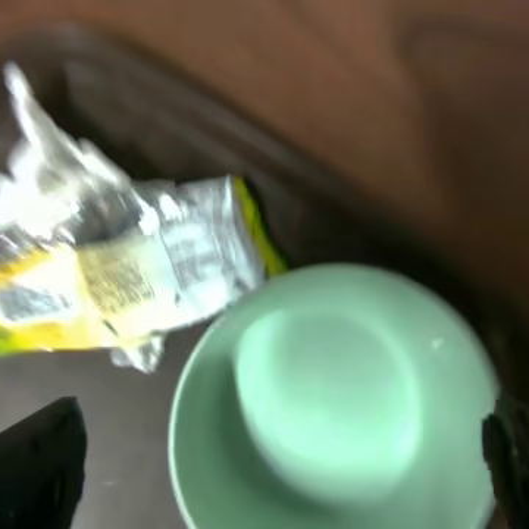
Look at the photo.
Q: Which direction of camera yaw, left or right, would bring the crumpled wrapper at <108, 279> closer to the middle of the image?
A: left
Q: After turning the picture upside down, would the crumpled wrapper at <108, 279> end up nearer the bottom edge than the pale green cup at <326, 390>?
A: yes
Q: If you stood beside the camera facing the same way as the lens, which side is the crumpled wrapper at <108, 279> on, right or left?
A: left
